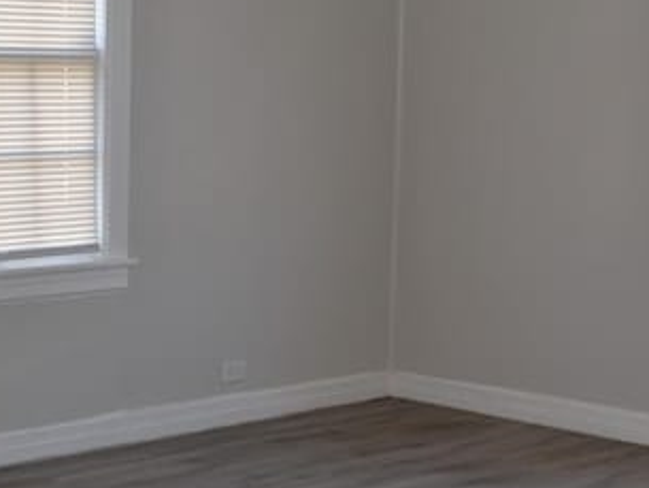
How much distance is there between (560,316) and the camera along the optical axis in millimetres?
6293

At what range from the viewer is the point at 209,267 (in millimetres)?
6166

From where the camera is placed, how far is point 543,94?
6.25m

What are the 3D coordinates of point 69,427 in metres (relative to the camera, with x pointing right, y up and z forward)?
(-0.92, -0.66, 5.78)

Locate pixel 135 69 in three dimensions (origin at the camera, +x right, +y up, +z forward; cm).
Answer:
(-69, 63, 582)

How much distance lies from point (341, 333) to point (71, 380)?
131cm

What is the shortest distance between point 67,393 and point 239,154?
1.14m

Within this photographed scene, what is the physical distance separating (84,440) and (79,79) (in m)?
1.29

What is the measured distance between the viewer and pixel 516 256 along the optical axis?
21.0ft

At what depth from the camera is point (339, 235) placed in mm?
6590

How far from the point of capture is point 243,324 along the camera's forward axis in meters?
6.31

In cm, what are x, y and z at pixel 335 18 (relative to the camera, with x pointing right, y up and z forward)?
(4, 91, 645)

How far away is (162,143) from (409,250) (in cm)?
130

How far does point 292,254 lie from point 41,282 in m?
1.18

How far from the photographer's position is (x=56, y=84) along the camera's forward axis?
5635 mm

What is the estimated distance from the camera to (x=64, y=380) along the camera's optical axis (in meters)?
5.77

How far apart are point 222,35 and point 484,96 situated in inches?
43.4

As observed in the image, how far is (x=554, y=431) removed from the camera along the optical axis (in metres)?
6.23
